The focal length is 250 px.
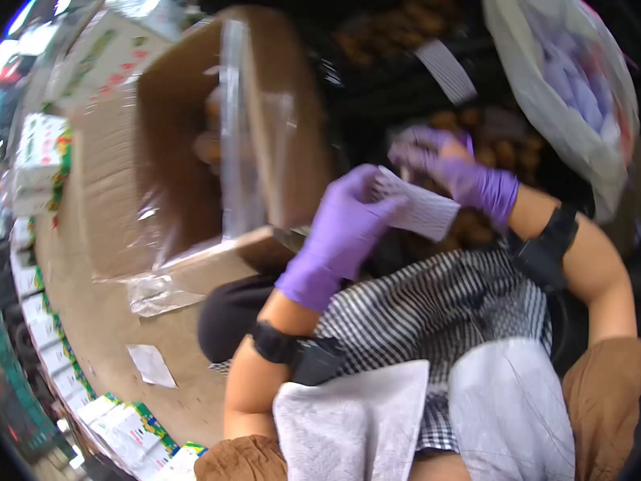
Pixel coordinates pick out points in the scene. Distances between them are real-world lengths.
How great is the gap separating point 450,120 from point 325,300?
440 mm

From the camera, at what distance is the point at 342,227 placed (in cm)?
21.7

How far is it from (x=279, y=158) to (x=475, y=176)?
24.7 centimetres

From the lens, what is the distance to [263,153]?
0.311 metres

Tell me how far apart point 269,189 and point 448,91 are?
31.1 cm

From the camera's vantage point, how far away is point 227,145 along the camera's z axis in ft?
1.027

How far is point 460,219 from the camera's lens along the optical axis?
45.6 cm

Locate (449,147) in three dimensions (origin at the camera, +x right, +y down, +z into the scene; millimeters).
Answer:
(146, -106, 238)

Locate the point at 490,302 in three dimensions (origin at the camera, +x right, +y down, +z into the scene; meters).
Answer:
(0.268, 0.099, 0.313)

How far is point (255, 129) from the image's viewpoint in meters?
0.307

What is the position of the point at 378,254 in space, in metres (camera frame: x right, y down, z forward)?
(0.083, 0.020, 0.347)

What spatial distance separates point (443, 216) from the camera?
9.60 inches

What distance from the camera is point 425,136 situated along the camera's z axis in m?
0.255

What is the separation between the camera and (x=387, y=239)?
339 millimetres

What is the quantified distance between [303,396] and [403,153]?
0.960 feet

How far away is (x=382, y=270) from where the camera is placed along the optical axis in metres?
0.356
